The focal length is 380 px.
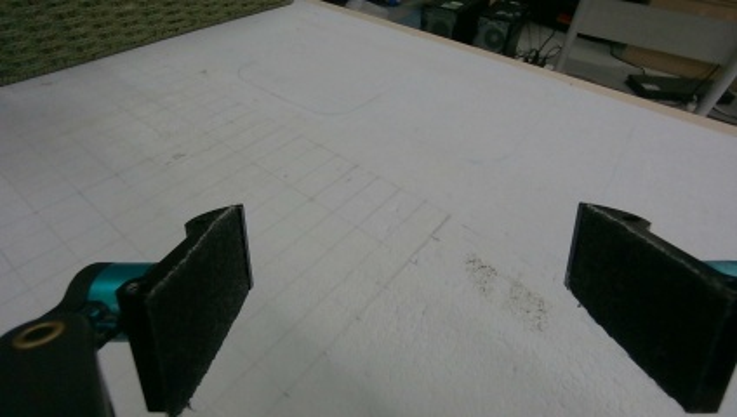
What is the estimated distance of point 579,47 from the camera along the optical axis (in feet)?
7.50

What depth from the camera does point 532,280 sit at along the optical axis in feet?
0.69

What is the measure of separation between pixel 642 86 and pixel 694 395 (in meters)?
2.27

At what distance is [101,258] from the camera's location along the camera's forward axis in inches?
8.14

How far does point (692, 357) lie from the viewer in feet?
0.21

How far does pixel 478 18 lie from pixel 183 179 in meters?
1.68

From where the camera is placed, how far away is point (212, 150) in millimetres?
283

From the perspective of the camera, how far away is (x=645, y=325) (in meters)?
0.07

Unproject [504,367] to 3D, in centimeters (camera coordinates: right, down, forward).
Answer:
(6.3, 7.3, 17.3)

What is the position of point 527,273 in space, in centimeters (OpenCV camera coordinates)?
(9.0, 3.7, 21.3)

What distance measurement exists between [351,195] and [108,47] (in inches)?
13.14

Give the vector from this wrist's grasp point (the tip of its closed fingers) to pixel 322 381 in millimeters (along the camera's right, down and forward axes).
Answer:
(-29, 69, 52)

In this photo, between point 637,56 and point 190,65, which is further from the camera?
point 637,56

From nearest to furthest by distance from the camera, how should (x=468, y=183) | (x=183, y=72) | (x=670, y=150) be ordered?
(x=468, y=183)
(x=670, y=150)
(x=183, y=72)

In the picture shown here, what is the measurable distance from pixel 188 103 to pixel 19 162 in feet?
0.41

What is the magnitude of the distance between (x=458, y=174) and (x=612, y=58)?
249.3 cm

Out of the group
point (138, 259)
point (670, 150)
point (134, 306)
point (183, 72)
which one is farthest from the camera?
point (183, 72)

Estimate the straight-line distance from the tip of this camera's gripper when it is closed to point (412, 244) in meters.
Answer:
0.12

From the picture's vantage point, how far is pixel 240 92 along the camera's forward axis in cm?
35.1

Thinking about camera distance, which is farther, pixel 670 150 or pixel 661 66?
pixel 661 66

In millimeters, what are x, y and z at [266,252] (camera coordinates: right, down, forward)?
(-58, 26, 215)

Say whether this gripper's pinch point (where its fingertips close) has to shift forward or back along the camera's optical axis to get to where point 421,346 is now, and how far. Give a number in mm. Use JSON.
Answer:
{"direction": "forward", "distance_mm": 66}

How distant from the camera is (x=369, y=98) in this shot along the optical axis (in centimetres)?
35.5

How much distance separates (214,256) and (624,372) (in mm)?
190

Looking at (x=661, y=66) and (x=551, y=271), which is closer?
(x=551, y=271)

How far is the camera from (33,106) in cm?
31.8

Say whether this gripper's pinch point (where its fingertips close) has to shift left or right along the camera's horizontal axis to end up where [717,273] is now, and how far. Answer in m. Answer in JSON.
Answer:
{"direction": "right", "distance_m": 0.049}
